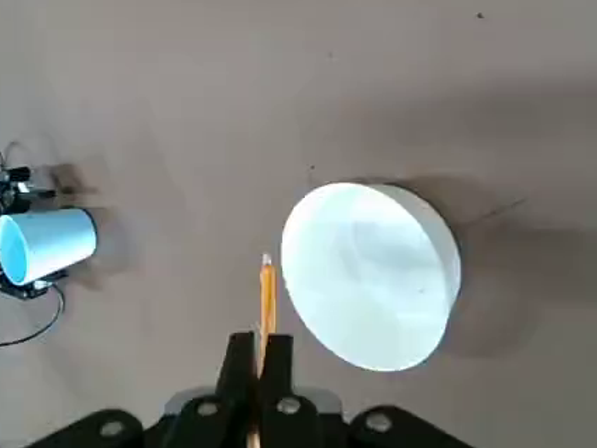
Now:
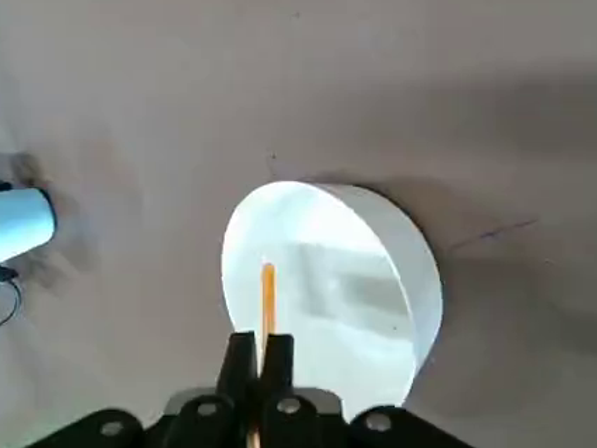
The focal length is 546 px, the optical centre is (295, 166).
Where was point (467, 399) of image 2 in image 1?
[483, 341]
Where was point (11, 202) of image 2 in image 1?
[58, 222]
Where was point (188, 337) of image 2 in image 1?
[236, 325]
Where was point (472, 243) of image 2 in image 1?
[480, 221]
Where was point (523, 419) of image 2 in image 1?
[527, 350]
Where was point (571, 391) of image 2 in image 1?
[561, 323]
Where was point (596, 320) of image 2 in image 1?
[575, 268]
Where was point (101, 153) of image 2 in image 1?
[145, 173]
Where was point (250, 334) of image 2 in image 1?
on the gripper
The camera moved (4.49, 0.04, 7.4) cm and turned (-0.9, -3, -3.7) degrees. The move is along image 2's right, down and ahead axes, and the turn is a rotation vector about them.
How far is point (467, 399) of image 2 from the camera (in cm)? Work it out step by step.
Same point in image 1: (483, 341)
Lens distortion: small
Corrected for the turn = (483, 341) rotated by (0.9, 3, 3.7) degrees = (503, 348)
Shift in y = 348 - 399 = -51 px
Pixels from centre = 348 - 166 = 182 px
Depth = (focal length · move down - pixels from centre · move ahead) / shift = (546 · 0.04 - 182 · 7.4) / (-51) = (21.84 - 1346.8) / (-51) = -1324.96 / (-51) = 26.0 cm
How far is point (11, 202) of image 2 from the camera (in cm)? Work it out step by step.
Same point in image 1: (58, 222)
Lens distortion: small
Corrected for the turn = (58, 222) rotated by (0.9, 3, 3.7) degrees = (89, 198)
Shift in x = 89 - 11 = 78 px
Pixels from centre = 89 - 295 = -206 px
Depth = (focal length · move right - pixels from centre · move ahead) / shift = (546 · 4.49 - (-206) · 7.4) / 78 = (2451.54 - (-1524.4)) / 78 = 3975.94 / 78 = 51.0 cm
